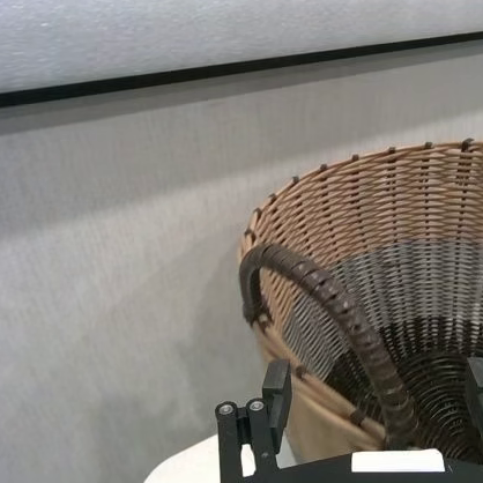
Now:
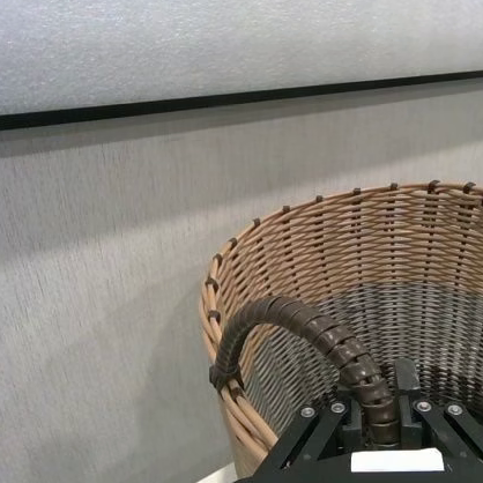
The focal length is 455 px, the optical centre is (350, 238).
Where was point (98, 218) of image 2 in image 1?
[150, 180]
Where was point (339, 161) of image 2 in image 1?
[374, 123]
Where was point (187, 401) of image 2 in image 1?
[234, 350]
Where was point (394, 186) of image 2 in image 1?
[428, 145]
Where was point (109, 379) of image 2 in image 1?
[164, 327]
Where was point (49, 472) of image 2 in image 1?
[116, 406]
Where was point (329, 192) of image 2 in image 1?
[366, 151]
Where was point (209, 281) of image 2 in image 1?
[248, 231]
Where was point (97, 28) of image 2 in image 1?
out of view
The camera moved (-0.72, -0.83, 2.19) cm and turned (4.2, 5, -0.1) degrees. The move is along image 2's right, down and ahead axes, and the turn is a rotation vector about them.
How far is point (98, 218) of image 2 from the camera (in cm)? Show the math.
Same point in image 1: (150, 180)
Lens distortion: small
Corrected for the turn = (150, 180) rotated by (-4.2, -5, 0.1) degrees = (102, 211)
Shift in y = 211 - 218 = -7 px, too small to triangulate
Depth ≈ 42.7 cm
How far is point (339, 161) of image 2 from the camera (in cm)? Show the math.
Same point in image 1: (374, 123)
Lens distortion: small
Corrected for the turn = (374, 123) rotated by (-4.2, -5, 0.1) degrees = (334, 158)
Shift in x = 334 - 339 = -5 px, too small to triangulate
Depth ≈ 61.9 cm
